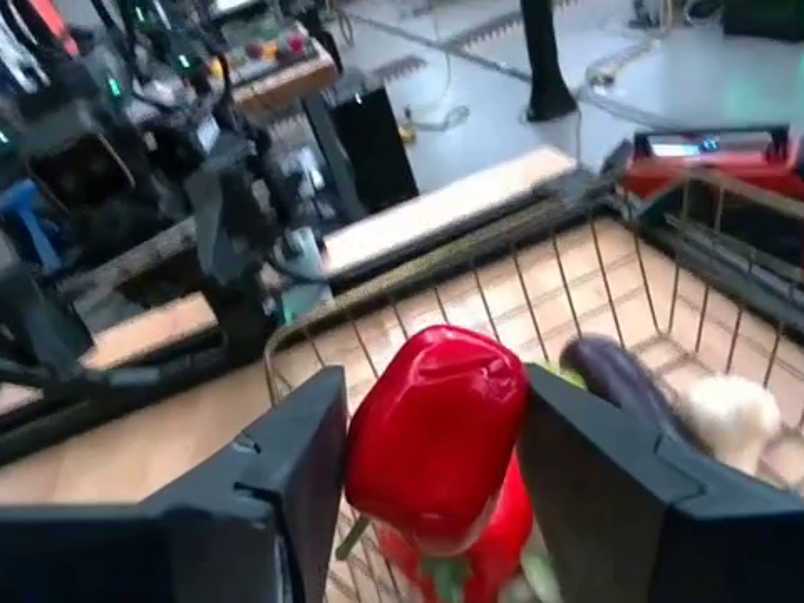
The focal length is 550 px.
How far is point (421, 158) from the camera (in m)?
3.051
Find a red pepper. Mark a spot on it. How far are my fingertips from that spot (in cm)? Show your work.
Where the fingertips would meet: at (423, 395), depth: about 10.9 cm
Red pepper: at (436, 417), depth: about 9.3 cm
Ahead = object depth - fingertip depth = 9.3 - 10.9 = -1.6 cm
Right of the fingertips: about 0.1 cm
Down from the fingertips: about 0.1 cm
Straight-line distance = sqrt(ahead^2 + right^2 + down^2) = sqrt((-1.6)^2 + 0.1^2 + 0.1^2) = 1.6 cm
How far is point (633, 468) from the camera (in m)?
0.066
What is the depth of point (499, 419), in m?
0.093
